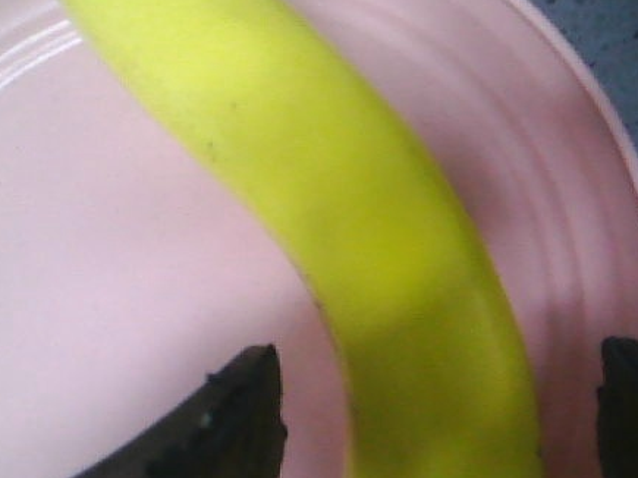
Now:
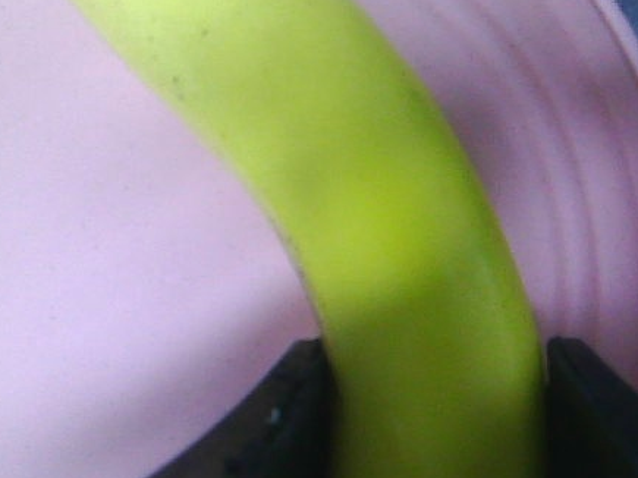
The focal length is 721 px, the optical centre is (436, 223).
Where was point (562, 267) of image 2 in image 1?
[552, 301]
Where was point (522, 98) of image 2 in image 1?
[512, 153]
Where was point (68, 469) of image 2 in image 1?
out of view
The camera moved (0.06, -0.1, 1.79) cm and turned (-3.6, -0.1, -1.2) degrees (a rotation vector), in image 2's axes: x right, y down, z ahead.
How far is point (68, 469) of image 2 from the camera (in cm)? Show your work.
Match in image 1: out of view, so can't triangulate
Estimated depth ≈ 14.1 cm
